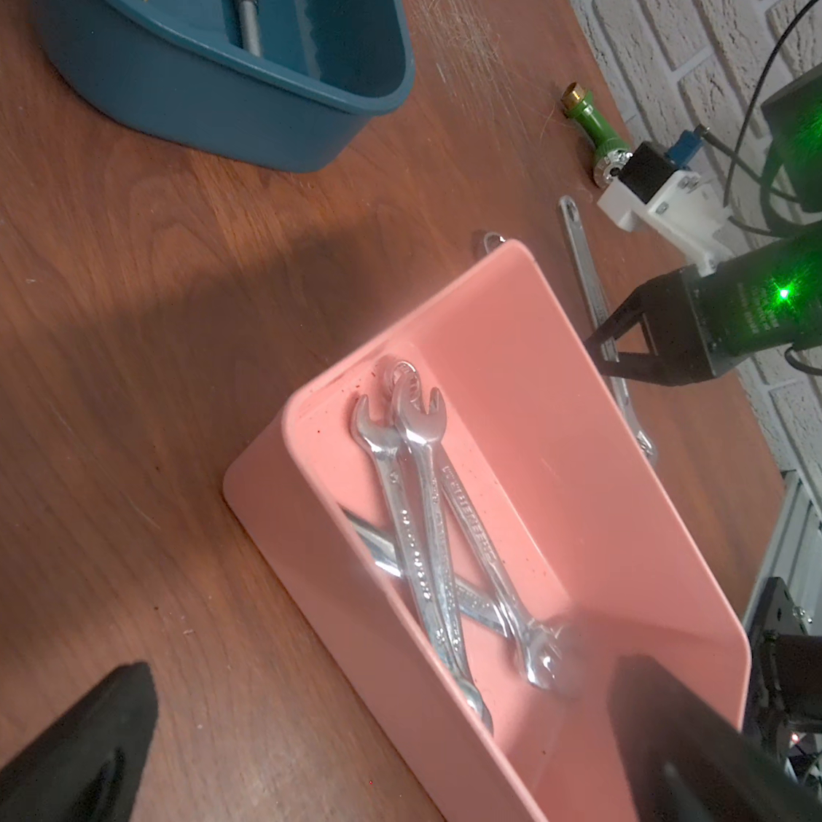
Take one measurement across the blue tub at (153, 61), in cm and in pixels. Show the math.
Physical span ~ 15.4 cm
Edge pixels: (50, 59), (412, 59)
Apparent span = 412 - 50 = 362 px
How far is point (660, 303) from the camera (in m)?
0.330
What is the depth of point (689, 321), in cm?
31.1
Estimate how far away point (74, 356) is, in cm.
17.9
